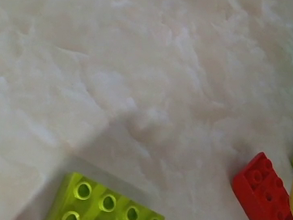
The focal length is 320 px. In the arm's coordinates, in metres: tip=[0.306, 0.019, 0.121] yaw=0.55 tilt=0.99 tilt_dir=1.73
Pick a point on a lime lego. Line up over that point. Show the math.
Lime lego: at (104, 215)
Where the gripper would land: (37, 197)
Gap right in the image ≈ 0.033 m
Gap up in the image ≈ -0.010 m
Image right, in the arm's axes = (cos(yaw), sin(yaw)) = (cos(0.55), sin(0.55)) = (0.853, 0.523)
Image up, in the arm's axes = (-sin(yaw), cos(yaw)) = (-0.523, 0.853)
Move = gap right * image right + gap up * image up = 0.033 * (0.853, 0.523) + (-0.010) * (-0.523, 0.853) = (0.033, 0.009) m
New position = tip + move = (0.306, 0.019) + (0.033, 0.009) = (0.339, 0.028) m
Distance to move = sqrt(0.033^2 + 0.009^2) = 0.034 m
Lined up to begin with (within 0.02 m)? 0.034 >= 0.02, so no
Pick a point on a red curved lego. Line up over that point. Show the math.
Red curved lego: at (269, 199)
Where the gripper would land: (37, 197)
Gap right in the image ≈ 0.165 m
Gap up in the image ≈ 0.001 m
Image right, in the arm's axes = (cos(yaw), sin(yaw)) = (cos(0.55), sin(0.55)) = (0.853, 0.523)
Image up, in the arm's axes = (-sin(yaw), cos(yaw)) = (-0.523, 0.853)
Move = gap right * image right + gap up * image up = 0.165 * (0.853, 0.523) + 0.001 * (-0.523, 0.853) = (0.140, 0.087) m
New position = tip + move = (0.306, 0.019) + (0.140, 0.087) = (0.446, 0.106) m
Distance to move = sqrt(0.140^2 + 0.087^2) = 0.165 m
Lined up to begin with (within 0.02 m)? 0.165 >= 0.02, so no
